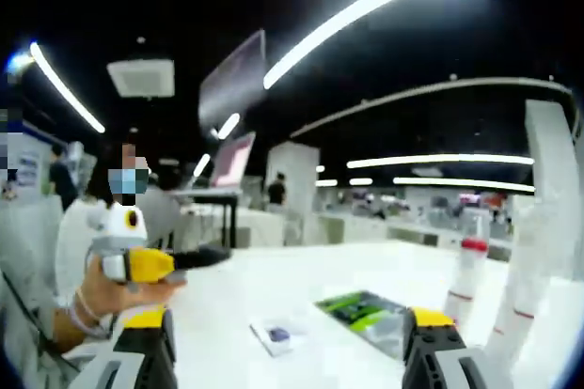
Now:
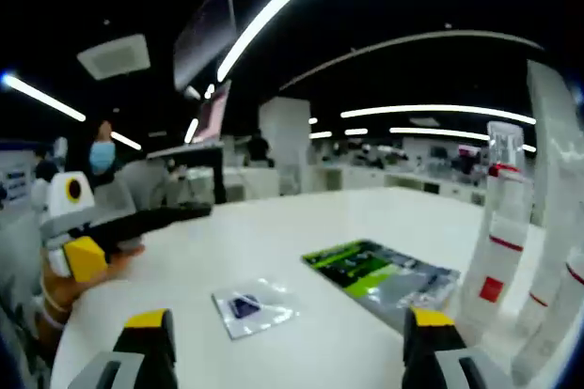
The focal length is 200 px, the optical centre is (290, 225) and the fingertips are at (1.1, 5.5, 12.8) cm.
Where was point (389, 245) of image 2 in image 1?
[384, 296]
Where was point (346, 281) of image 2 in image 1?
[350, 321]
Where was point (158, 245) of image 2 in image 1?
[191, 282]
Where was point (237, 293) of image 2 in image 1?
[267, 326]
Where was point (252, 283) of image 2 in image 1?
[277, 319]
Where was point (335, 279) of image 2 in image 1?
[341, 319]
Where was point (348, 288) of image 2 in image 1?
[351, 326]
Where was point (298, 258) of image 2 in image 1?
[311, 303]
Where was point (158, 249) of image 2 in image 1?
[192, 285]
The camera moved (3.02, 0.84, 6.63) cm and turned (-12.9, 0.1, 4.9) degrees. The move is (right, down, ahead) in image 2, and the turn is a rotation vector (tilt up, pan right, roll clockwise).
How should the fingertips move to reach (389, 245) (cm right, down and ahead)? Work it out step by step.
Match in image 1: (384, 296)
Lens distortion: too large to triangulate
Depth by eye: about 26.1 cm
Right of the camera: about 14.3 cm
Down from the camera: about 2.9 cm
From the fingertips = (right, down, depth) - fingertips = (14.3, 2.9, 26.1) - (1.1, 5.5, 12.8) = (13.2, -2.6, 13.3) cm
Between the fingers? no
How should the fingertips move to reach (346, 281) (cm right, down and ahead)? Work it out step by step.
Match in image 1: (350, 321)
Lens distortion: too large to triangulate
Depth by eye: about 18.4 cm
Right of the camera: about 5.5 cm
Down from the camera: about 5.5 cm
From the fingertips = (right, down, depth) - fingertips = (5.5, 5.5, 18.4) - (1.1, 5.5, 12.8) = (4.4, 0.0, 5.6) cm
Between the fingers? no
